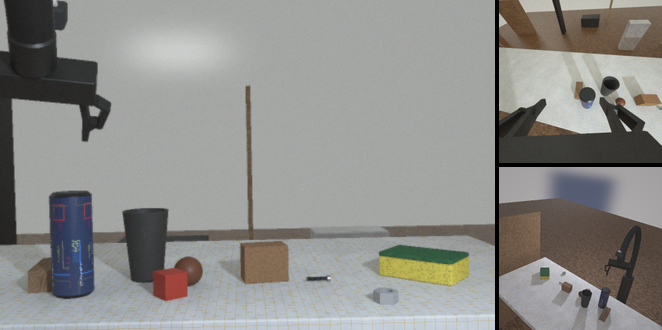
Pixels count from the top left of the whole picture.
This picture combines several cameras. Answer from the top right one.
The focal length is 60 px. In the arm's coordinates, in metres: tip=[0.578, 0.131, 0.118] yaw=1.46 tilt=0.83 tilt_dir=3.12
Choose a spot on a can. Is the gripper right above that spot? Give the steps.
Can: at (587, 97)
Where the gripper would land if it went straight down: (580, 112)
Error right in the image ≈ 0.030 m
Error up in the image ≈ 0.028 m
Image right, in the arm's axes = (cos(yaw), sin(yaw)) = (cos(1.46), sin(1.46)) = (0.111, 0.994)
Image up, in the arm's axes = (-sin(yaw), cos(yaw)) = (-0.994, 0.111)
Move = error right * image right + error up * image up = 0.030 * (0.111, 0.994) + 0.028 * (-0.994, 0.111) = (-0.025, 0.033) m
Target = tip + move = (0.578, 0.131) + (-0.025, 0.033) = (0.553, 0.164) m
Length of the move = sqrt((-0.025)^2 + 0.033^2) = 0.041 m
Lined up (within 0.02 m)? 0.041 >= 0.02, so no
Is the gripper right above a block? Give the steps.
Block: at (578, 89)
Where the gripper would land if it went straight down: (580, 112)
Error right in the image ≈ -0.007 m
Error up in the image ≈ 0.099 m
Image right, in the arm's axes = (cos(yaw), sin(yaw)) = (cos(1.46), sin(1.46)) = (0.111, 0.994)
Image up, in the arm's axes = (-sin(yaw), cos(yaw)) = (-0.994, 0.111)
Move = error right * image right + error up * image up = -0.007 * (0.111, 0.994) + 0.099 * (-0.994, 0.111) = (-0.099, 0.004) m
Target = tip + move = (0.578, 0.131) + (-0.099, 0.004) = (0.479, 0.135) m
Length of the move = sqrt((-0.099)^2 + 0.004^2) = 0.099 m
Lined up (within 0.02 m)? 0.099 >= 0.02, so no
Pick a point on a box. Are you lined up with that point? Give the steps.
Box: at (647, 100)
Where the gripper would land if it went straight down: (580, 112)
Error right in the image ≈ 0.273 m
Error up in the image ≈ 0.026 m
Image right, in the arm's axes = (cos(yaw), sin(yaw)) = (cos(1.46), sin(1.46)) = (0.111, 0.994)
Image up, in the arm's axes = (-sin(yaw), cos(yaw)) = (-0.994, 0.111)
Move = error right * image right + error up * image up = 0.273 * (0.111, 0.994) + 0.026 * (-0.994, 0.111) = (0.004, 0.274) m
Target = tip + move = (0.578, 0.131) + (0.004, 0.274) = (0.582, 0.405) m
Length of the move = sqrt(0.004^2 + 0.274^2) = 0.274 m
Lined up (within 0.02 m)? 0.274 >= 0.02, so no
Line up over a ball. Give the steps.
Ball: at (620, 101)
Where the gripper would land if it went straight down: (580, 112)
Error right in the image ≈ 0.174 m
Error up in the image ≈ 0.029 m
Image right, in the arm's axes = (cos(yaw), sin(yaw)) = (cos(1.46), sin(1.46)) = (0.111, 0.994)
Image up, in the arm's axes = (-sin(yaw), cos(yaw)) = (-0.994, 0.111)
Move = error right * image right + error up * image up = 0.174 * (0.111, 0.994) + 0.029 * (-0.994, 0.111) = (-0.010, 0.176) m
Target = tip + move = (0.578, 0.131) + (-0.010, 0.176) = (0.568, 0.307) m
Length of the move = sqrt((-0.010)^2 + 0.176^2) = 0.176 m
Already lined up (within 0.02 m)? 0.176 >= 0.02, so no
